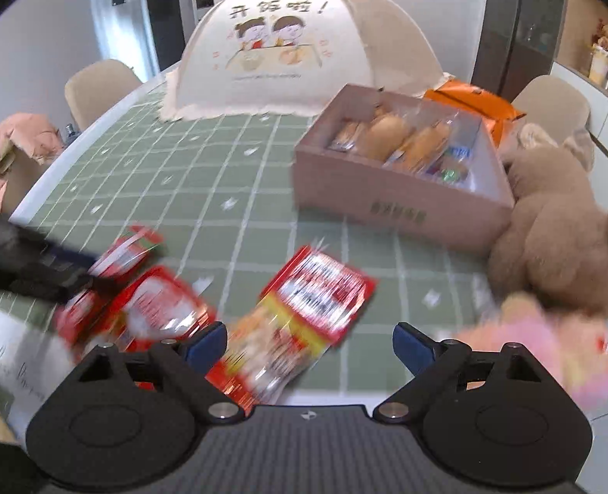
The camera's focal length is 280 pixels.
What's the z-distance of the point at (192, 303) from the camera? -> 8.2 in
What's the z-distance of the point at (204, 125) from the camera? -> 16.5 in
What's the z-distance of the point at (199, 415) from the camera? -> 2.0 in
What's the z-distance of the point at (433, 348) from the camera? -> 3.6 in
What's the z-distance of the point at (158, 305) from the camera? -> 7.9 in
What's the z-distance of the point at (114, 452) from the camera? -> 1.3 in
